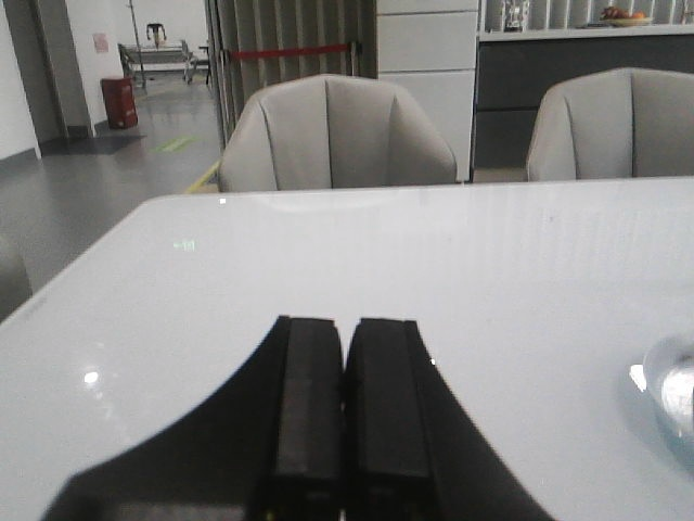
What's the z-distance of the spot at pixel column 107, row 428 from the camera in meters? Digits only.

0.383

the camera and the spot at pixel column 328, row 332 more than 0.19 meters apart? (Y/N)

N

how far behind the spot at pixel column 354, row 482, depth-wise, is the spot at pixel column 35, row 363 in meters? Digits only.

0.394

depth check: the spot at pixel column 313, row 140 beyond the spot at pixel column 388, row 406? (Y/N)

Y

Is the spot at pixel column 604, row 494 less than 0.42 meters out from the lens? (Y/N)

Y

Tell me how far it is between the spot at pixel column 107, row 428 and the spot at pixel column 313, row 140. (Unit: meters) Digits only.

0.859

